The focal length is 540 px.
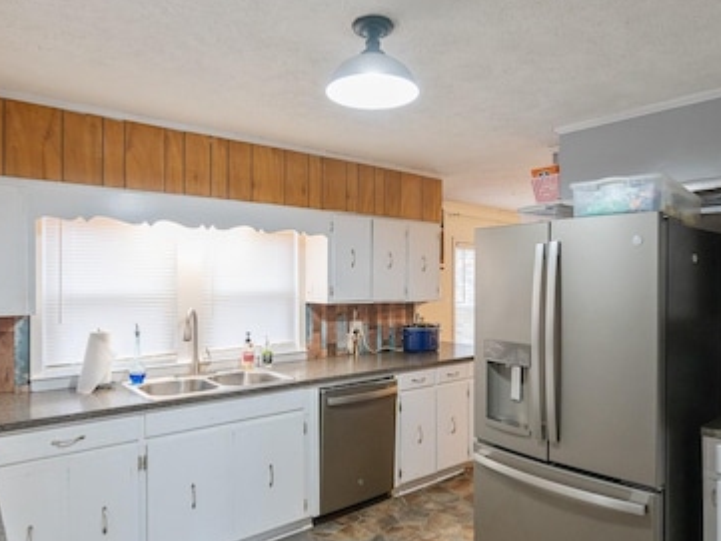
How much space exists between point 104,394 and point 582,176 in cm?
282

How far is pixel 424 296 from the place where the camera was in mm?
4367

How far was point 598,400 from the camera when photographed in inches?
83.5

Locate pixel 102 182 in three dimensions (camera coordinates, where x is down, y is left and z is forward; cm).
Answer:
(-46, 137, 296)

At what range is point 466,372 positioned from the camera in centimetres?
402

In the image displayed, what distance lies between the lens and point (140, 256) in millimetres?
3298

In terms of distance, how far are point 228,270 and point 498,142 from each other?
1.97m

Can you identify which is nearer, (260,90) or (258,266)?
(260,90)

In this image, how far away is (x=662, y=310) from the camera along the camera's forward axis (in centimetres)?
198

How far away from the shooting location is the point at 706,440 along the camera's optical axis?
2.05 m

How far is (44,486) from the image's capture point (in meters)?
2.33

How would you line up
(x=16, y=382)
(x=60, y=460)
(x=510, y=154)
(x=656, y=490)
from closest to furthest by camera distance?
(x=656, y=490), (x=60, y=460), (x=16, y=382), (x=510, y=154)

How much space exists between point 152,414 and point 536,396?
5.90 ft

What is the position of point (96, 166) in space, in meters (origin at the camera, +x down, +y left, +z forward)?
(-0.55, 1.39, 2.95)

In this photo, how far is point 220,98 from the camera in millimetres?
2747

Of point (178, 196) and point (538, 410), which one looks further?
point (178, 196)

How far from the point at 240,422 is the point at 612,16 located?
2499 mm

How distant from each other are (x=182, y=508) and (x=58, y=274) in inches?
56.0

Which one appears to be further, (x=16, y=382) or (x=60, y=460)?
(x=16, y=382)

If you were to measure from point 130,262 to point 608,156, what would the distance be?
2799 mm

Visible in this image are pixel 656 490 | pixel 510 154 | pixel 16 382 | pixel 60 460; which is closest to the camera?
pixel 656 490

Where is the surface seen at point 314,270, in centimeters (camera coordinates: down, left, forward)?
(1, 32, 394)

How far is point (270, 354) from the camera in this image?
363cm
